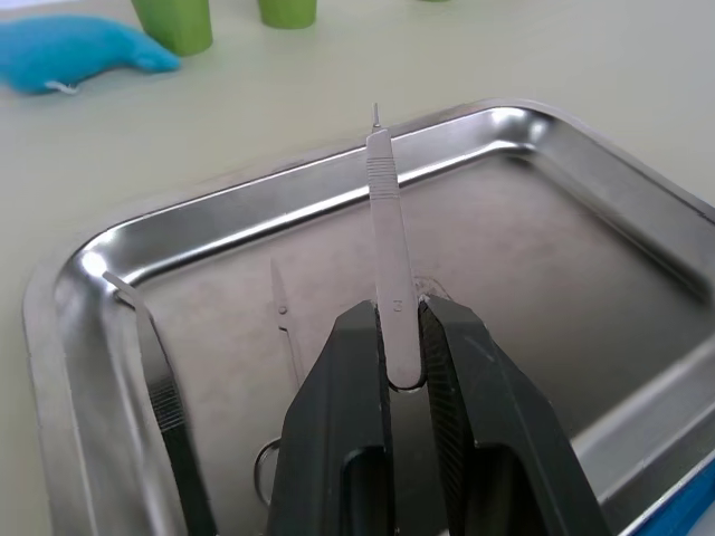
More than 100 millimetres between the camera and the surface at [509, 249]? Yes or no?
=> yes
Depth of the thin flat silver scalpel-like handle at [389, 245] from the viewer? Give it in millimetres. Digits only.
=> 108
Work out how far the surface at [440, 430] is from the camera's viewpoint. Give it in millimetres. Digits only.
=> 73
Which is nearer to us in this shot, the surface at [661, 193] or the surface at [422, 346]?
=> surface at [422, 346]
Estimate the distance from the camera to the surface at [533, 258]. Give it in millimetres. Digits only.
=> 229
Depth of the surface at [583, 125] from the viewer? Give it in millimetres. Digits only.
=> 256
